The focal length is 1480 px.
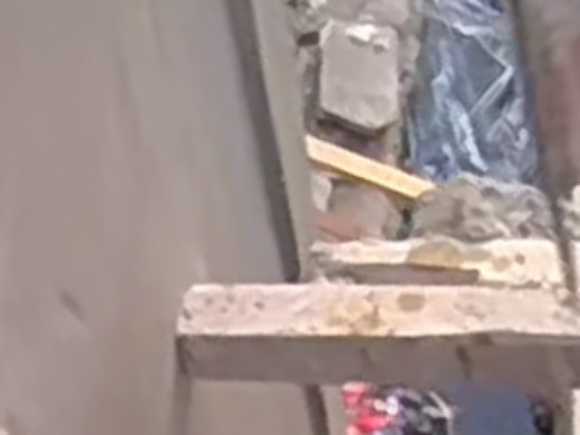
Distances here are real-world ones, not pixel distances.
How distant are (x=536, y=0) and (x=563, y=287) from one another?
0.520 m

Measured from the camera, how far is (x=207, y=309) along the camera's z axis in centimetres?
86.0

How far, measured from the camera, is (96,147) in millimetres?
677

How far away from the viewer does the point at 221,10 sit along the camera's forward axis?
0.913m

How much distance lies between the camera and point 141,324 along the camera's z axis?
774 millimetres

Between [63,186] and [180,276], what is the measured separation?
23.3 centimetres

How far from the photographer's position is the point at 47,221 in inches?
24.25

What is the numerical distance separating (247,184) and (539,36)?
0.697 meters

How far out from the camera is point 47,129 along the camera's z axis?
0.605m

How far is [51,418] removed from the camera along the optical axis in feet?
2.006

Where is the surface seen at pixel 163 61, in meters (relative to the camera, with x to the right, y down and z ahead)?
(-0.068, -0.084, 0.794)

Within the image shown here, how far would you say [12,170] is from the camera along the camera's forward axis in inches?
21.94

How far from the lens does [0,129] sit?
538mm

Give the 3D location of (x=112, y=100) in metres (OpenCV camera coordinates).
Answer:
(-0.083, -0.055, 0.693)

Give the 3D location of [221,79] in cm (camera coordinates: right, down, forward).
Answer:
(-4.3, -8.8, 93.8)
